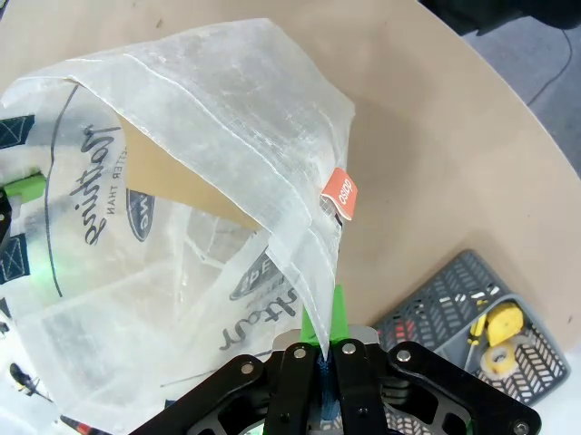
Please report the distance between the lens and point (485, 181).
33.6 cm

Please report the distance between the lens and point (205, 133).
10.4 cm

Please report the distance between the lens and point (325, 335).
10.7 cm

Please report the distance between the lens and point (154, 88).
10.1 cm

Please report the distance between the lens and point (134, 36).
24.3 cm

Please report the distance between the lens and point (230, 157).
10.7 cm

